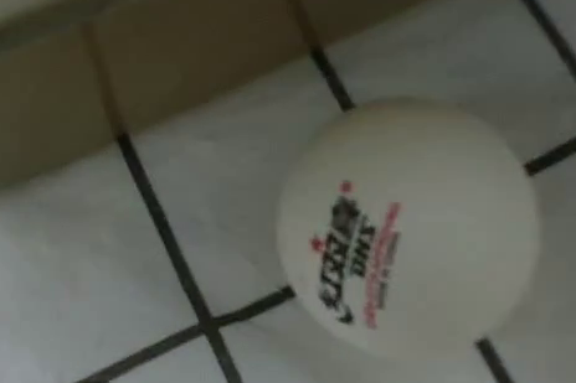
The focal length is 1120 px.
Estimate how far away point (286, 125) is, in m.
0.209
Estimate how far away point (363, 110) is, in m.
0.171
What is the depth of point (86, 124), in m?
0.193
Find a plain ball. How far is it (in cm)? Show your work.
Pixel: (410, 212)
Edge pixels: (277, 228), (539, 228)
Size in the image = 539 - 277 = 262 px
Physical size ≈ 3.9 cm
Depth = focal length × physical size / size in the image = 1120 × 3.9 / 262 = 16.7 cm
